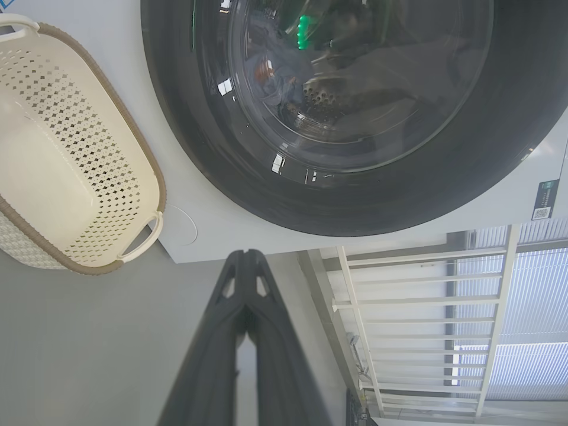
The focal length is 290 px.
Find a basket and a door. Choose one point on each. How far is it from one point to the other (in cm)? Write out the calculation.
Basket: at (23, 148), depth ≈ 41.7 cm
Door: at (514, 118), depth ≈ 30.0 cm
Offset in the image plane ≈ 61.8 cm
Depth offset = 41.7 - 30.0 = 11.7 cm
Total distance = √(offset in the image plane² + depth offset²) = √(61.8² + 11.7²) = 62.9 cm
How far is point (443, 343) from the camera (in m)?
1.794
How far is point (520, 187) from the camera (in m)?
0.367
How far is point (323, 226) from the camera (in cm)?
42.9
